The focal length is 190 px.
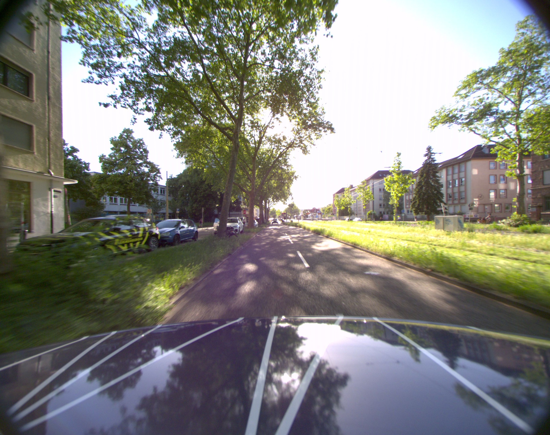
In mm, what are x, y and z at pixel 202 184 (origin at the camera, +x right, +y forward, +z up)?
(-15821, 41414, 7421)

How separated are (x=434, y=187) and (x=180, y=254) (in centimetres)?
5537

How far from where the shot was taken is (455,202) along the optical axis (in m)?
47.4

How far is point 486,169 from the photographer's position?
1718 inches

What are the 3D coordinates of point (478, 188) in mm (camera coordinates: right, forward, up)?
(45862, 43681, 7118)

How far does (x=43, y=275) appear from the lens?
2323 millimetres

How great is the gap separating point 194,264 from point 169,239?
15.8 ft

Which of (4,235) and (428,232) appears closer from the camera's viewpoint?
(4,235)

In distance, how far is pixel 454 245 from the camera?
29.4ft

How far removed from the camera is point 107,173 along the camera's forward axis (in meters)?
25.4

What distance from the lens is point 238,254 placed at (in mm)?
9188

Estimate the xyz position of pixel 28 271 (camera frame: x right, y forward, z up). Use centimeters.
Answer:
(-313, 245, -65)

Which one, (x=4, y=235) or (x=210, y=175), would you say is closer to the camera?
(x=4, y=235)

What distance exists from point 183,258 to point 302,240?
8.84 m

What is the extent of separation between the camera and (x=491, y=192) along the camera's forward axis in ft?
145

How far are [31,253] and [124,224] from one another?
16.3 feet

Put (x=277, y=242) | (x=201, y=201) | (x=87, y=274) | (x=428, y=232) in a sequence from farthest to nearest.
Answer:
(x=201, y=201) > (x=428, y=232) > (x=277, y=242) > (x=87, y=274)

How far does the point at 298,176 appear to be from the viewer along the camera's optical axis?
37.9 m

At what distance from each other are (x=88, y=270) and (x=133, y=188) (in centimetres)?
2801

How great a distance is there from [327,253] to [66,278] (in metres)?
8.03

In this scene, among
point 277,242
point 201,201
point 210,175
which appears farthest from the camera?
point 201,201

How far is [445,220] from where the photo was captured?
13.9 m

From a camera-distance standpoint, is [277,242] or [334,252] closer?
[334,252]
